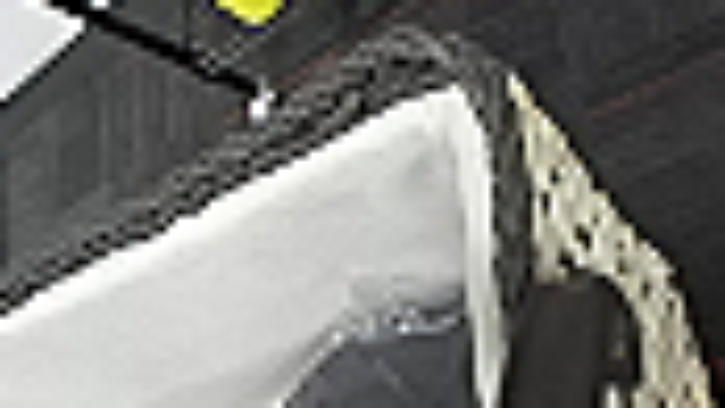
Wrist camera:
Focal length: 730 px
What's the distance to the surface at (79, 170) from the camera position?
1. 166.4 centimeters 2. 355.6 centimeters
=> 1. 166.4 centimeters
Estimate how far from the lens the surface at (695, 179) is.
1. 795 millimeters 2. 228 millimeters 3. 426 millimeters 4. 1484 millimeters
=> 1. 795 millimeters
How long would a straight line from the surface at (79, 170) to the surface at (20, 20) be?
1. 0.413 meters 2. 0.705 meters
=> 1. 0.413 meters
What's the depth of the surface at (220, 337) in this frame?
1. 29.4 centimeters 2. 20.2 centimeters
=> 1. 29.4 centimeters
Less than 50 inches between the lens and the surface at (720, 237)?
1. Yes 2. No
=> 1. Yes
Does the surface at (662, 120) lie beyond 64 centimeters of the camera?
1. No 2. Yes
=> 2. Yes
